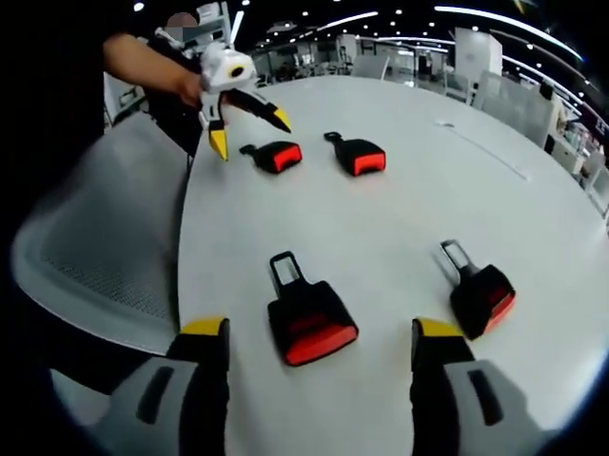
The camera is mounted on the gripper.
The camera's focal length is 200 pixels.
In this image, the depth of point (280, 102) is roughly 666 mm.
Point (443, 165) sits deeper in the scene than point (251, 288), by 90 mm.
Between point (435, 130) and point (331, 106), the nearer to the camera turns out to be point (435, 130).
Looking at point (170, 275) and point (402, 113), the one further back is point (402, 113).
Point (435, 130) lies at a distance from point (280, 102) of about 589 mm.
